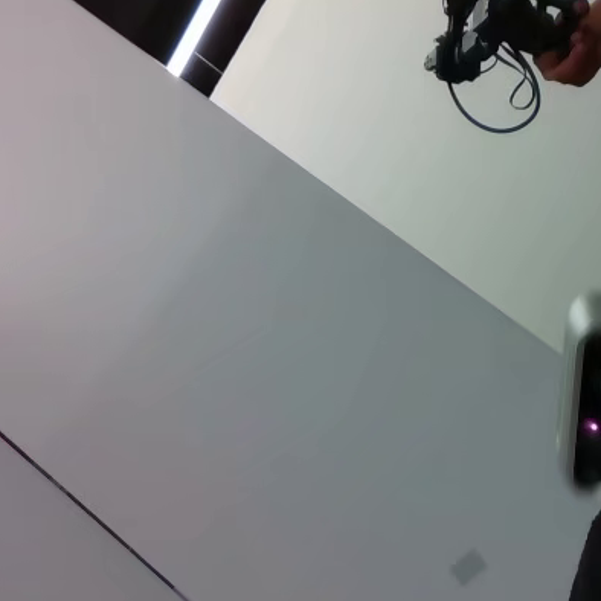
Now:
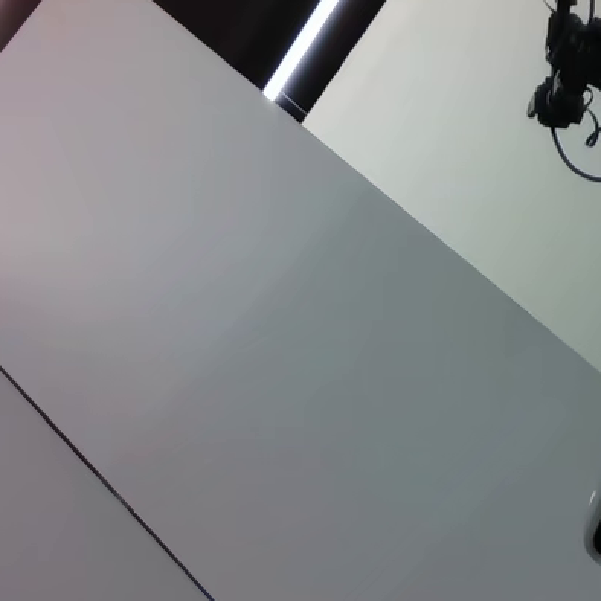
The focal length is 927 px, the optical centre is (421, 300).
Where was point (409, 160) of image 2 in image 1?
[325, 123]
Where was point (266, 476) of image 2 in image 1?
[199, 452]
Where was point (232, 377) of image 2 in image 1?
[156, 358]
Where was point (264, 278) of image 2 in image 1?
[180, 257]
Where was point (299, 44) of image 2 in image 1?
[203, 10]
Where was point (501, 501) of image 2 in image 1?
[429, 453]
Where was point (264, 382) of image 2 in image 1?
[189, 360]
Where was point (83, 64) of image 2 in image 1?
out of view
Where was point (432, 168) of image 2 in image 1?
[349, 129]
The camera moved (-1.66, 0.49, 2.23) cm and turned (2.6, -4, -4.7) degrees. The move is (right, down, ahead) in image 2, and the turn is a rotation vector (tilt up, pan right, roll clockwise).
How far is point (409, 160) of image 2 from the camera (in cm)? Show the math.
Match in image 1: (325, 123)
Lens distortion: small
Corrected for the turn = (325, 123) rotated by (-2.6, 4, 4.7) degrees = (403, 162)
Parallax in x = 403 - 409 = -6 px, too small to triangulate
Estimated depth: about 299.2 cm
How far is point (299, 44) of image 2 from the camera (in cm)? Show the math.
Match in image 1: (203, 10)
Lens distortion: small
Corrected for the turn = (203, 10) rotated by (-2.6, 4, 4.7) degrees = (295, 45)
Parallax in x = 295 - 299 = -4 px, too small to triangulate
Estimated depth: about 434.9 cm
